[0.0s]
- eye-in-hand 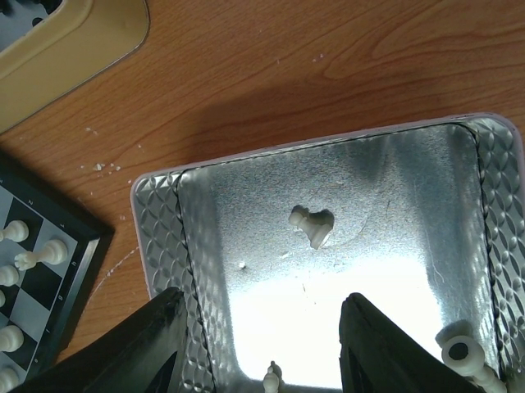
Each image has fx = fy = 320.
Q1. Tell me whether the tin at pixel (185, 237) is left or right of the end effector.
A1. left

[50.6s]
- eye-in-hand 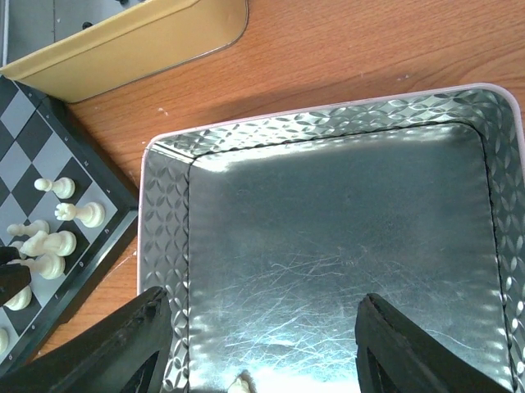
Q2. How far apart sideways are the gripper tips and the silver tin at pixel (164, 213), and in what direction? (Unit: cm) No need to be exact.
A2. 6 left

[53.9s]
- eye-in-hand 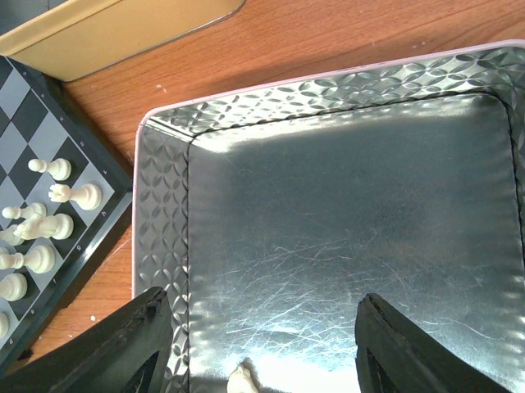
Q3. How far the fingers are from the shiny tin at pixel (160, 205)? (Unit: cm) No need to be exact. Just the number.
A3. 10

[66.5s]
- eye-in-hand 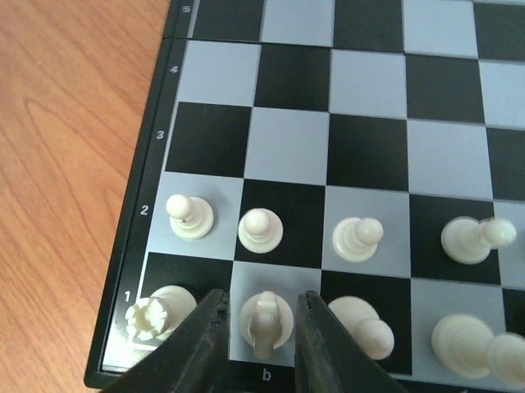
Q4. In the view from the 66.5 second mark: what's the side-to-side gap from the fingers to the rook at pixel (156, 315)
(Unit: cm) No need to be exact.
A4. 3 left

